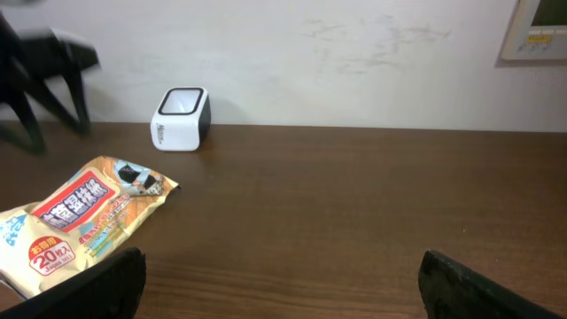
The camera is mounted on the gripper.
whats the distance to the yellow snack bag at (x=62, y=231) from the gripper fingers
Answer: 30.3 centimetres
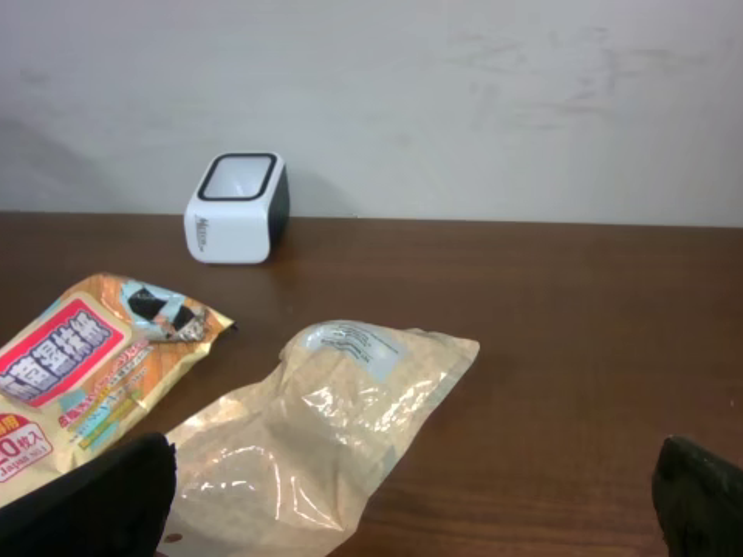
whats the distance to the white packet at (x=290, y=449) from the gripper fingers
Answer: 19.1 centimetres
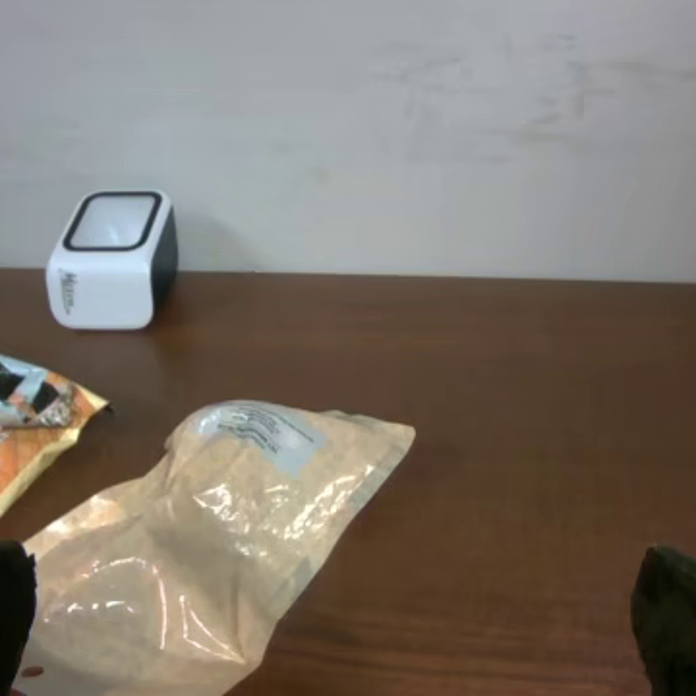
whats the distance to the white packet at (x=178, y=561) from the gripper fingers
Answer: 21.5 centimetres
